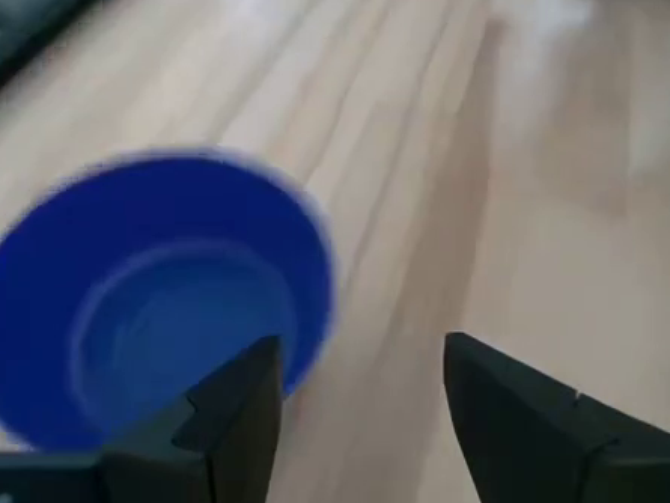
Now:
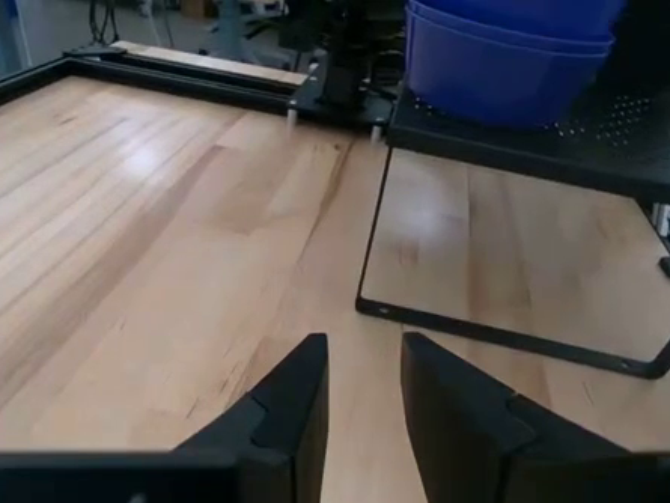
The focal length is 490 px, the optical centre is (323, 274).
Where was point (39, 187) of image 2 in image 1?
[262, 122]
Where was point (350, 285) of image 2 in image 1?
out of view
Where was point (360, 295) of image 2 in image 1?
out of view
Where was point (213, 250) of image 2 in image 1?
[580, 254]
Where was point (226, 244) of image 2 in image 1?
[595, 239]
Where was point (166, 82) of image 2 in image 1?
out of view
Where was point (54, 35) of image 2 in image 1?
out of view
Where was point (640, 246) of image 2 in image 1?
out of view
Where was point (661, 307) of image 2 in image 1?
out of view
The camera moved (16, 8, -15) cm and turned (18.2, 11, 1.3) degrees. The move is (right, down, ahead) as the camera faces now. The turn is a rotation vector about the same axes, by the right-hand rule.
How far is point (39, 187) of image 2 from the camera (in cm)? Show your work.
Match in image 1: (262, 122)
Lens distortion: small
Without the rotation = (262, 122) rotated by (-18.2, -11, -1.3) degrees = (166, 282)
Parallax in x = 166 − 39 = 127 px
Pixels from centre = 166 − 323 = -157 px
Depth = (focal length × move right − pixels from centre × move ahead) ÷ parallax = (490 × 16 − (-157) × (-15)) ÷ 127 = (7840 − 2355) ÷ 127 = 5485 ÷ 127 = 43.2 cm
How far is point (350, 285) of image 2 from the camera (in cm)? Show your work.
Match in image 1: out of view, so can't triangulate
Depth by eye ≈ 37.1 cm
